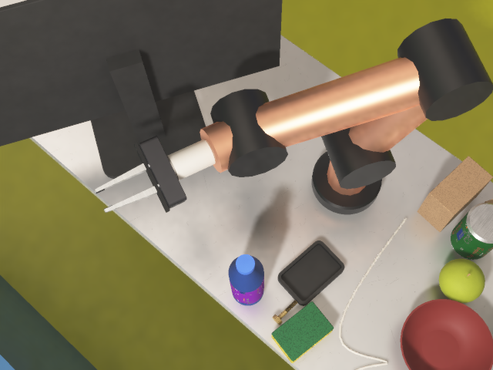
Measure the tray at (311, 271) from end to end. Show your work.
Physical size ~ 11.2 cm
Opposite edges: (289, 292), (332, 253)
Size in pixels = sqrt((332 - 289)**2 + (292 - 253)**2) = 58 px
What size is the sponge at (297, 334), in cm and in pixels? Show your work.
Physical size ~ 9.4 cm
Opposite edges: (281, 348), (323, 315)
Size in pixels = sqrt((323 - 281)**2 + (348 - 315)**2) = 53 px
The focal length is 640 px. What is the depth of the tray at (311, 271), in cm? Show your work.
Depth = focal length * physical size / size in pixels = 640 * 11.2 / 58 = 123.6 cm
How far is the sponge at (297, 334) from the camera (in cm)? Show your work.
Depth = focal length * physical size / size in pixels = 640 * 9.4 / 53 = 113.5 cm
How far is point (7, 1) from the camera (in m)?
1.429
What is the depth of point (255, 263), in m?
1.029
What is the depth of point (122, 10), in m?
0.944
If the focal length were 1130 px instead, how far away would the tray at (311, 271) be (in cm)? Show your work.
Depth = focal length * physical size / size in pixels = 1130 * 11.2 / 58 = 218.2 cm
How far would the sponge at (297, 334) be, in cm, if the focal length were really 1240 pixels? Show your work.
Depth = focal length * physical size / size in pixels = 1240 * 9.4 / 53 = 219.9 cm
